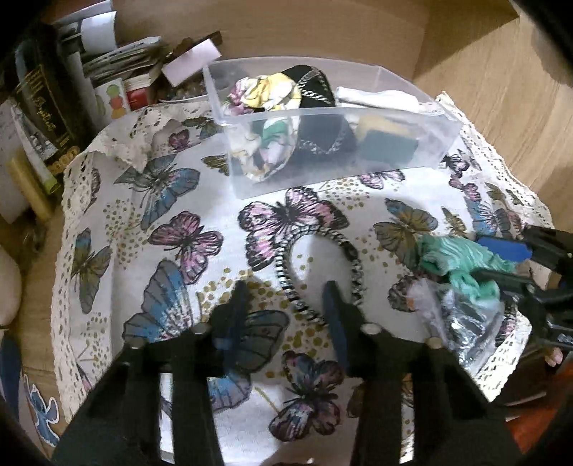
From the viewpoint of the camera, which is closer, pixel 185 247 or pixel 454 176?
pixel 185 247

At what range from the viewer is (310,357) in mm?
104

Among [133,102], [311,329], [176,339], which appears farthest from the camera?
[133,102]

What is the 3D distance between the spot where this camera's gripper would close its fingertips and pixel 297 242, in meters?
0.033

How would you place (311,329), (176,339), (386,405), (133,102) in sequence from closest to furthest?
(386,405)
(176,339)
(311,329)
(133,102)

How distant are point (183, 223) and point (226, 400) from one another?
0.117 metres

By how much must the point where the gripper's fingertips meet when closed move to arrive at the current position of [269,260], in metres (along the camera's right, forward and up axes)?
(-0.010, 0.006, 0.017)

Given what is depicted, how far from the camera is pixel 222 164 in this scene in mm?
186

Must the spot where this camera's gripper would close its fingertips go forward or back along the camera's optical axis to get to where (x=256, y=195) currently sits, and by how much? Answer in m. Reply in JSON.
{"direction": "forward", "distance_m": 0.038}

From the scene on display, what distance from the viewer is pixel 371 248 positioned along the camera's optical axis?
0.487 ft

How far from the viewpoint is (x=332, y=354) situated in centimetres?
10.5

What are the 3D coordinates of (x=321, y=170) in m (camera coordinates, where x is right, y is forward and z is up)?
(0.027, 0.172, 0.050)

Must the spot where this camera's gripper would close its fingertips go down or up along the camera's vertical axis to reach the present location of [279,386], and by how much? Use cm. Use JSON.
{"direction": "down", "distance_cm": 4.5}

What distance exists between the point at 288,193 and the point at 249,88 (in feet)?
0.308

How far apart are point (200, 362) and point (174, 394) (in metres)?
0.018

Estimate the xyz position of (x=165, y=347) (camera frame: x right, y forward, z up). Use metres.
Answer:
(-0.048, 0.068, -0.046)

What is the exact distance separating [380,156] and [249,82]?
133mm

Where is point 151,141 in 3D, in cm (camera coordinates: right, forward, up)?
(-14.1, 18.3, 9.4)

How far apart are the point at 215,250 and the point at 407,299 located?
0.131m

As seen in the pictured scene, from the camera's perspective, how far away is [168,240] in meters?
0.135

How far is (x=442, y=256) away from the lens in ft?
0.385

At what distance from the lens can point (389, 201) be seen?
0.178 m

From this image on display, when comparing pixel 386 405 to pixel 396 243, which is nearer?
pixel 386 405

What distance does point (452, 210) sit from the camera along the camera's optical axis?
18.4 centimetres

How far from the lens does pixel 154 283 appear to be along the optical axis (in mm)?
116

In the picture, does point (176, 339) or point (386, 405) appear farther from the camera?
point (176, 339)

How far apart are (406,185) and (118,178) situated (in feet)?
0.934
